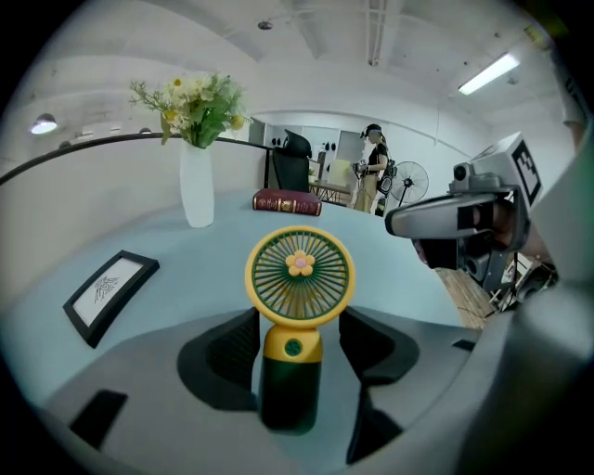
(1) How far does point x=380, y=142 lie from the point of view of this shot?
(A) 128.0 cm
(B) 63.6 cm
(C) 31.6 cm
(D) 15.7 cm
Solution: A
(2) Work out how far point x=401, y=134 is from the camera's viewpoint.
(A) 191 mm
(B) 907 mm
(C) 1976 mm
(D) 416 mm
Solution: C
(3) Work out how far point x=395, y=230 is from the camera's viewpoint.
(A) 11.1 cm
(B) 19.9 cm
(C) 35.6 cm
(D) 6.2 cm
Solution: A
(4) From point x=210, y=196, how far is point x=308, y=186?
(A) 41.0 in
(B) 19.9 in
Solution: A
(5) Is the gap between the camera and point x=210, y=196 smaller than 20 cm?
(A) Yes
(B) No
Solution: B
